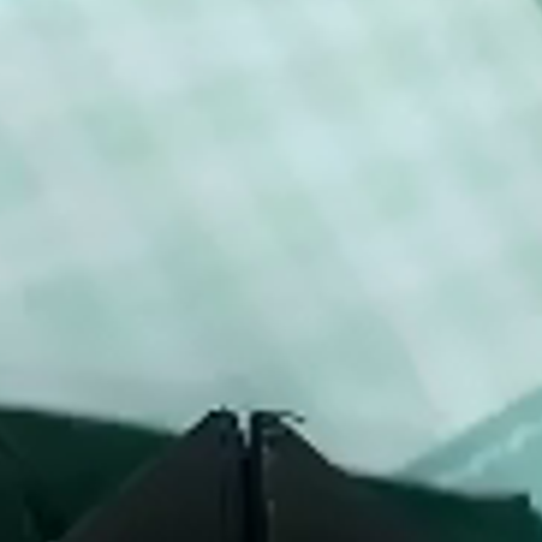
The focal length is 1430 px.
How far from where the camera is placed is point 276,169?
75.8 cm

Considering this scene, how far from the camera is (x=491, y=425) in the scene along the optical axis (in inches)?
29.62

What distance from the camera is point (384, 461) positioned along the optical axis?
2.294 feet

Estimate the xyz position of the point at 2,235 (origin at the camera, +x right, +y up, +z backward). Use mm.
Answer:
(-120, 16, -641)

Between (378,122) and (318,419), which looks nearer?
(318,419)

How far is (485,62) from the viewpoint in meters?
0.909

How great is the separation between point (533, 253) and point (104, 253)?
28.9cm

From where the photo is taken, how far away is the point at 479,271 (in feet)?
2.648

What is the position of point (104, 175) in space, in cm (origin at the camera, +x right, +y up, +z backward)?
(-8.0, 4.6, -69.1)

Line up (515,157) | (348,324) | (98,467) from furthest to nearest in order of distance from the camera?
(515,157) → (348,324) → (98,467)

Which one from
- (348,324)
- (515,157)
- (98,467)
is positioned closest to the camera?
(98,467)

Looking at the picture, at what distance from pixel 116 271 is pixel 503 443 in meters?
0.229

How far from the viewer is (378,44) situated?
85.7cm

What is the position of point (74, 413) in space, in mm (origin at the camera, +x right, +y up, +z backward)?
(-84, -61, -616)

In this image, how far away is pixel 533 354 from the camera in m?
0.797

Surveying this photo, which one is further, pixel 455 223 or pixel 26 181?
pixel 455 223

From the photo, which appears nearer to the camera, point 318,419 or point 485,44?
point 318,419

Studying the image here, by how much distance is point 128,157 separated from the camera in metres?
0.705

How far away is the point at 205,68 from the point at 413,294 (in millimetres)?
165

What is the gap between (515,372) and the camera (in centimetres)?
78.2

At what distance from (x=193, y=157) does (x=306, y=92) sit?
0.336 feet

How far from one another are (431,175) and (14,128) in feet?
0.855

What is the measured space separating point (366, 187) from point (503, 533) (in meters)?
0.202
